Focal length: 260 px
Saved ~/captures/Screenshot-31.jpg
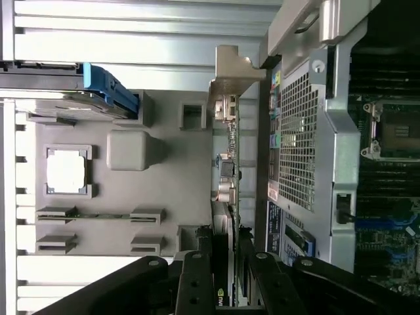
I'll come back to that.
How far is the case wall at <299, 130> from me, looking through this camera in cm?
22.6
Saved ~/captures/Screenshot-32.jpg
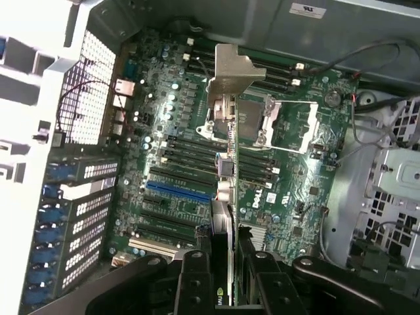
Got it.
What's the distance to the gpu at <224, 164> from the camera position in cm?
15.0
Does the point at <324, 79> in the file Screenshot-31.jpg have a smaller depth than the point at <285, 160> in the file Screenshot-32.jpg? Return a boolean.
true
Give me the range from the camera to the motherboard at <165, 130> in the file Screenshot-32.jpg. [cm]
35.1
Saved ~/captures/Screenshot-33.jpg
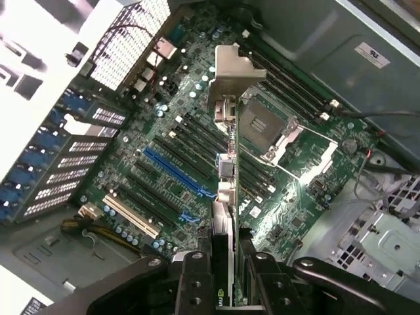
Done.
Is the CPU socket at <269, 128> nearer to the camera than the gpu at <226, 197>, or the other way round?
gpu
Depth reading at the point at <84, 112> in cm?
23.7
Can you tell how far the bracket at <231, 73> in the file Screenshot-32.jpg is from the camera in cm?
11.6
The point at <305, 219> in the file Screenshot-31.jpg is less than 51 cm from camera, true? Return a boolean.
true
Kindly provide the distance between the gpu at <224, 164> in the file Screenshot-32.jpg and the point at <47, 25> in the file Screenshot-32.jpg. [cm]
38.7
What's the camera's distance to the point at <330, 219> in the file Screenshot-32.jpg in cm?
36.0
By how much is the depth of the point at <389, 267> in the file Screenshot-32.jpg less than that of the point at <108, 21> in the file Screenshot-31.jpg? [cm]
4.6
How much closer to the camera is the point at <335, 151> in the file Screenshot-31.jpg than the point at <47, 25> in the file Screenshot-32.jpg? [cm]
20.7
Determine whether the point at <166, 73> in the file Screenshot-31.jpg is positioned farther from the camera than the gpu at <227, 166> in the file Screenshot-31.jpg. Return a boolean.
true
